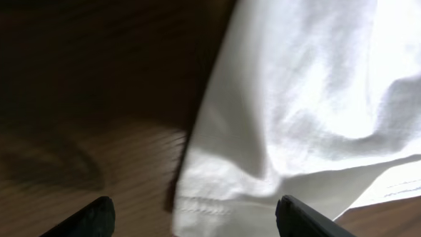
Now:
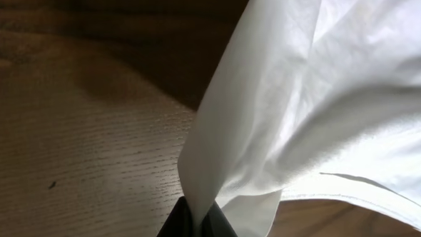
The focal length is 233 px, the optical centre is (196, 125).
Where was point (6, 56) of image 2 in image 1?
out of view
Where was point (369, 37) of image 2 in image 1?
out of view
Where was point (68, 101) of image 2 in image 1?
out of view
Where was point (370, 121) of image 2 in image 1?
out of view
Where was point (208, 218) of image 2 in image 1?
on the gripper
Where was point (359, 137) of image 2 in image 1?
out of view
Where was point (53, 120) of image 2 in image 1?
out of view
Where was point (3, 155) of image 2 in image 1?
out of view
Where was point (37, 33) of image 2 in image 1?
out of view
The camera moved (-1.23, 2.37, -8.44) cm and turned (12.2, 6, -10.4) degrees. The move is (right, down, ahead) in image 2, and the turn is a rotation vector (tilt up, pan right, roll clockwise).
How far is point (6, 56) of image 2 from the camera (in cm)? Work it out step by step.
Same point in image 1: out of view, so can't triangulate
Depth by eye ≈ 14.4 cm
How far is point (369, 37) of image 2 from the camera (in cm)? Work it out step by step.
Same point in image 1: out of view, so can't triangulate
Depth by eye ≈ 17.9 cm
